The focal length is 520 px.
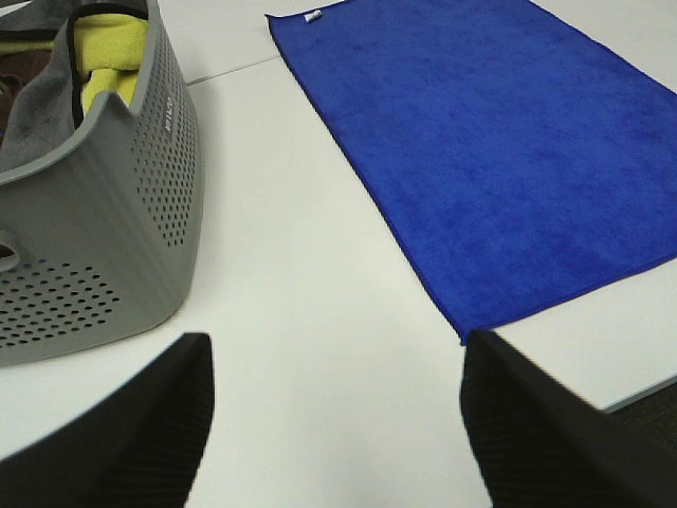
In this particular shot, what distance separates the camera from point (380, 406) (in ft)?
1.24

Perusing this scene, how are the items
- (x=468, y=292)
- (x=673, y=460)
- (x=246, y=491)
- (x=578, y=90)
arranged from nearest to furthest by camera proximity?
(x=673, y=460), (x=246, y=491), (x=468, y=292), (x=578, y=90)

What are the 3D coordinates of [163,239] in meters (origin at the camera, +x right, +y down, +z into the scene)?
(-0.138, 0.007, 0.419)

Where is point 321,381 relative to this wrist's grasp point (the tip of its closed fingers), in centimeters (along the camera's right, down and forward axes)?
(-1.2, 8.2, 27.5)

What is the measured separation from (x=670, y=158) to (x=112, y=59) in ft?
1.73

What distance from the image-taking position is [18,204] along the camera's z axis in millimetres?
308

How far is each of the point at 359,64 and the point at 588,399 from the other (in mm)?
474

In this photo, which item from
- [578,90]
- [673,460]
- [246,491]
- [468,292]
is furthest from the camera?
[578,90]

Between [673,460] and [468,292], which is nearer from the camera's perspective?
[673,460]

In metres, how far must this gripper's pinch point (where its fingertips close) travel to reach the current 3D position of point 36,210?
0.27

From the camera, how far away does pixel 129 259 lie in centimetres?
38.1

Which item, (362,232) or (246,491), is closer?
(246,491)

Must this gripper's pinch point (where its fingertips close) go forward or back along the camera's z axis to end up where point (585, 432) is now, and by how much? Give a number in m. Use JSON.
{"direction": "back", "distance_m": 0.043}

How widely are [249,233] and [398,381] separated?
0.684 ft

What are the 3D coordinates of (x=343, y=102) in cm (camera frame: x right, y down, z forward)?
(0.8, -15.3, 62.2)

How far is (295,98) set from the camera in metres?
0.64

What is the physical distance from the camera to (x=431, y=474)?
0.34 m

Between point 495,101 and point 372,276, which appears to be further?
point 495,101

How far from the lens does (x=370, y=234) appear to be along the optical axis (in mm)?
484

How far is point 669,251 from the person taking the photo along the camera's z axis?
0.43 meters

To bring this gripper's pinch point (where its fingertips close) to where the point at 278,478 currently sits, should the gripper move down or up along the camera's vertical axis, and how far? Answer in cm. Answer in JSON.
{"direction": "down", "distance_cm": 13.5}

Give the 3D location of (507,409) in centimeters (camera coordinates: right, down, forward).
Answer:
(3.1, 3.2, 9.5)

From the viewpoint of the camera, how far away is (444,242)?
18.25 inches

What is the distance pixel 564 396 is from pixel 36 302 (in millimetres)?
381

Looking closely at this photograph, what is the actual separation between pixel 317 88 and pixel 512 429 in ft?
1.96

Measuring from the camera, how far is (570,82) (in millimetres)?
585

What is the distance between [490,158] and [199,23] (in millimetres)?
528
